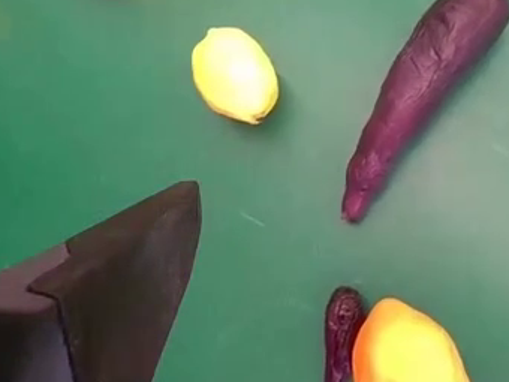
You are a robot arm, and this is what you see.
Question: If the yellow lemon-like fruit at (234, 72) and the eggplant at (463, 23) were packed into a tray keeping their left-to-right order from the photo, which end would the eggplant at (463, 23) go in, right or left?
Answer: Right.

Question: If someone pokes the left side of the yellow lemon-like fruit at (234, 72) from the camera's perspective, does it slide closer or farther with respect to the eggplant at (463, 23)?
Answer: Closer.

